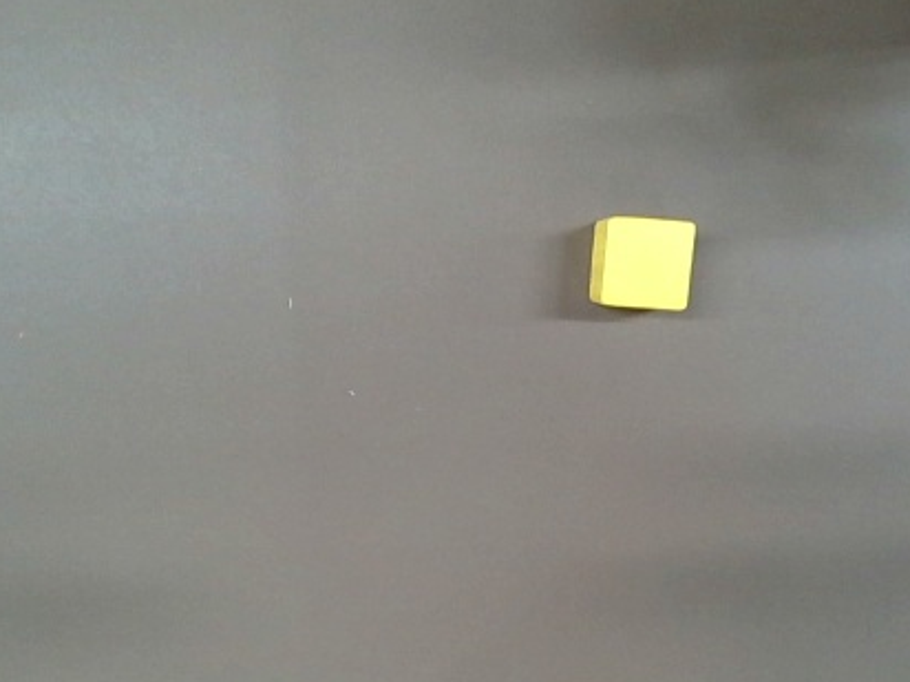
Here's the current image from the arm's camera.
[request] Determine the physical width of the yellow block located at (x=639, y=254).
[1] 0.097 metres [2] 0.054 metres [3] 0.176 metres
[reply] 2
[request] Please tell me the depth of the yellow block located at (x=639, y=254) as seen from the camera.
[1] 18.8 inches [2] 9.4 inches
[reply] 1
